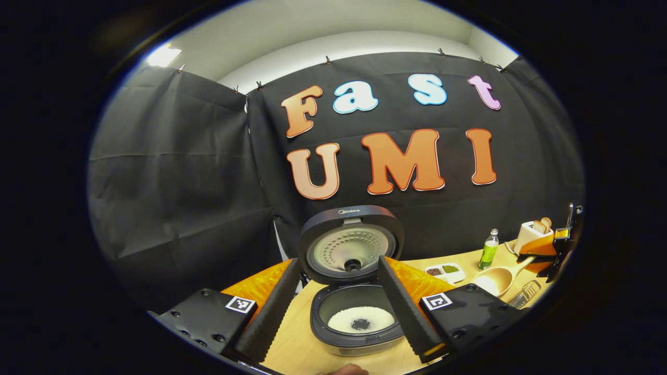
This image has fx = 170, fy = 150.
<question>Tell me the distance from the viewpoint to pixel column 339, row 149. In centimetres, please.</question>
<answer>80.0</answer>
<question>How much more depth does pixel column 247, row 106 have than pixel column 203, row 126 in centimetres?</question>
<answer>37.2</answer>
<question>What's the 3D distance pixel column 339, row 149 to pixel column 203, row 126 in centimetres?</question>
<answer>76.8</answer>
